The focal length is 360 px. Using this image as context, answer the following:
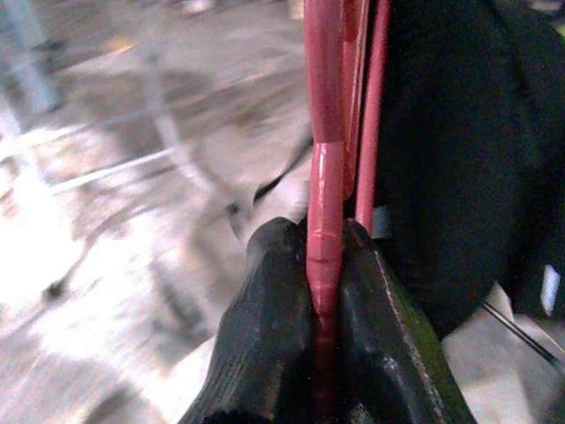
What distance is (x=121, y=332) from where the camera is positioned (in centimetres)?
77.3

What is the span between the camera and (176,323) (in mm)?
792

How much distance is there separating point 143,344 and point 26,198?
586 mm

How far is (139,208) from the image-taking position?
1.00 metres

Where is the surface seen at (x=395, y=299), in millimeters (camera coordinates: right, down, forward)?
(20, 16, 62)

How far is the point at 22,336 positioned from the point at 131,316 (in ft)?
0.73

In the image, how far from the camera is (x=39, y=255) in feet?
2.92

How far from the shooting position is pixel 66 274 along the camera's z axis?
0.86 meters

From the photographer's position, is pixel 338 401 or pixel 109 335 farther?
pixel 109 335

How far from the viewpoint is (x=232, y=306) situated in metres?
0.06

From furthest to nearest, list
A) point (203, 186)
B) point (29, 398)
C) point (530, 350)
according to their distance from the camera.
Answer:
point (203, 186), point (530, 350), point (29, 398)

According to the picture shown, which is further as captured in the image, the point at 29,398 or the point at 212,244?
the point at 212,244

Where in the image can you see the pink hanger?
(326, 177)

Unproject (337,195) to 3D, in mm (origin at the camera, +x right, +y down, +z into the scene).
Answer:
(11, -2, 69)

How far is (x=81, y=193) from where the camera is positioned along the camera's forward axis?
1.03 m

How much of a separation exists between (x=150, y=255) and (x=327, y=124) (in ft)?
3.00

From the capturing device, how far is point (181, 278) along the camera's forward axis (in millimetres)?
865

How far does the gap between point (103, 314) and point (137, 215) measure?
29.1 cm
